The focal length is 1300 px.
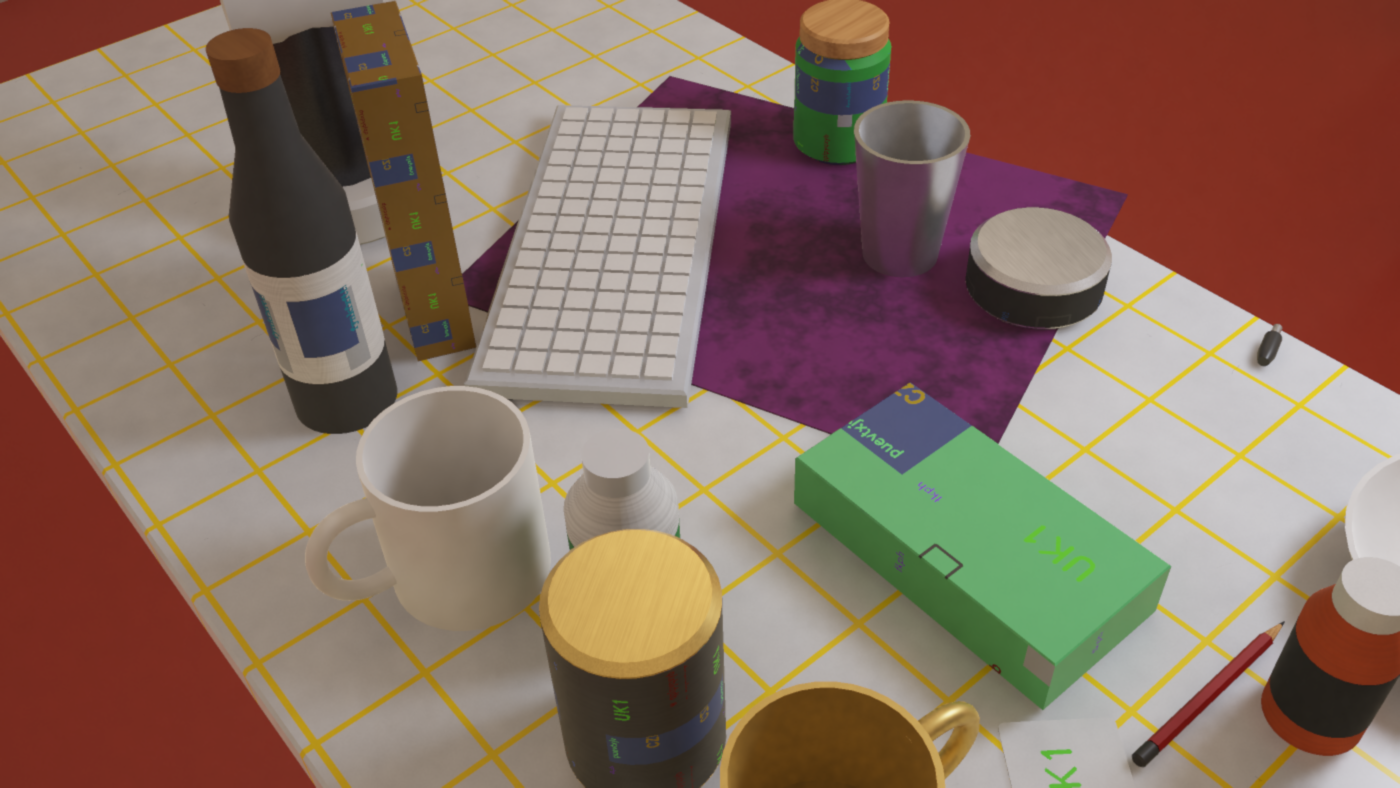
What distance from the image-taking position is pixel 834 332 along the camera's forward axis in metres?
0.796

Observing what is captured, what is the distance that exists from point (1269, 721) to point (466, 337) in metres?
0.482

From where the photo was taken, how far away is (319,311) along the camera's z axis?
2.250ft

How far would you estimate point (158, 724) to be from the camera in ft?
5.329

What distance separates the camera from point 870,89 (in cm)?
88.0

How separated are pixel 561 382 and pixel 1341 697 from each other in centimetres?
42.6

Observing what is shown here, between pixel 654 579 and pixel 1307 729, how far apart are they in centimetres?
30.0

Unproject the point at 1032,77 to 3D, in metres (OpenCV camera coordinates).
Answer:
(0.679, -0.647, 2.660)

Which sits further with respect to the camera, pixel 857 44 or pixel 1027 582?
pixel 857 44

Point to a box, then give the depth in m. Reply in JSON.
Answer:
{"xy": [405, 175], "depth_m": 0.701}

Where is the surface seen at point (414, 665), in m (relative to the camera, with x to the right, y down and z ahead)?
(-0.139, 0.132, 0.632)

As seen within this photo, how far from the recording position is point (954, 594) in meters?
0.614

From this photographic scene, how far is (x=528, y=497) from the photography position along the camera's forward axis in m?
0.618

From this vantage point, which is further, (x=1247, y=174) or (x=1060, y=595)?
(x=1247, y=174)

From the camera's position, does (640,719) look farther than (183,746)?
No

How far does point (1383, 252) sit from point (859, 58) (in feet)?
5.649

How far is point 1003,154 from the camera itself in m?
2.465

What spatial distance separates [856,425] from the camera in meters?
0.686

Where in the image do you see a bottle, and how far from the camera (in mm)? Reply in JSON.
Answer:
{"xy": [299, 247], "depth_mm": 656}
